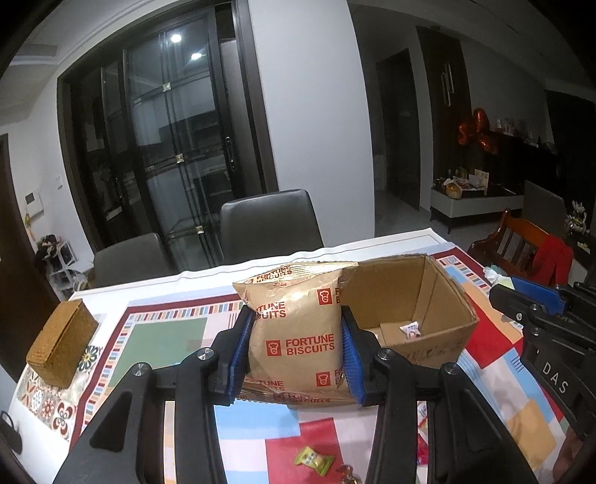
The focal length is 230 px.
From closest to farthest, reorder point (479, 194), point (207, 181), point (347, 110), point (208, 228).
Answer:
point (347, 110)
point (207, 181)
point (208, 228)
point (479, 194)

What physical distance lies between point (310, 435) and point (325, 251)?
49.2 centimetres

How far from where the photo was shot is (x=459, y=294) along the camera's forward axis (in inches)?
8.76

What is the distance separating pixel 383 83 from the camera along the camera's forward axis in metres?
2.452

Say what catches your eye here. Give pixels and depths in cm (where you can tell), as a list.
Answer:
- small white wrapped snack (409, 330): 33.0 cm
- woven box (62, 344)
- open cardboard box (440, 335): 18.1 cm
- green candy (313, 457)

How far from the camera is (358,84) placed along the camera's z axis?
3.355 feet

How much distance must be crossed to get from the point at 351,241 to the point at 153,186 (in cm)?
140.7

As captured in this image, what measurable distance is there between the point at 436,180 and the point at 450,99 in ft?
3.155

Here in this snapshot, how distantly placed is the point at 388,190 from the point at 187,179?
3.005m

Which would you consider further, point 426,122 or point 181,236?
point 426,122

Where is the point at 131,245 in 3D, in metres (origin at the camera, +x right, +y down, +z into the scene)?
(-0.613, -0.028, 0.701)

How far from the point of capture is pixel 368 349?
7.6 cm

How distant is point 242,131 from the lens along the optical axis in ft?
3.914

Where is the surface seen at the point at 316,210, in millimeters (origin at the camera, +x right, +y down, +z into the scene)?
(127, -259, 1383)

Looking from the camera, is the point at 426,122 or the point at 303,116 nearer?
the point at 303,116

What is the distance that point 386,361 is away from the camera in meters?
0.068

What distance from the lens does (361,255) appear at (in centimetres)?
60.4

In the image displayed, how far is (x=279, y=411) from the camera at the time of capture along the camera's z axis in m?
0.272
